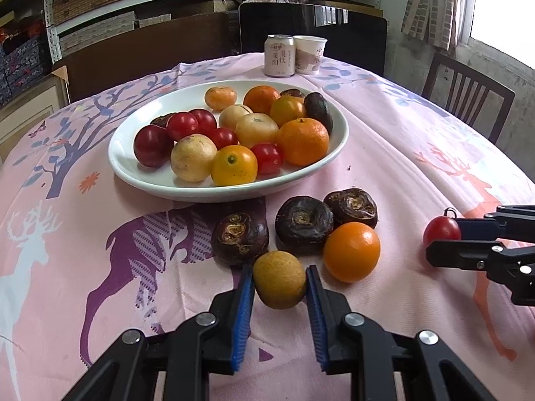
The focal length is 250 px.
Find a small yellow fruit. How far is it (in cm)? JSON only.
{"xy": [279, 284], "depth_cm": 10.5}
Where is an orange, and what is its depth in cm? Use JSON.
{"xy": [351, 252], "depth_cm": 13.6}
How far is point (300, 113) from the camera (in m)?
0.23
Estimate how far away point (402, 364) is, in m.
0.06
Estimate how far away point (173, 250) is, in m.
0.17
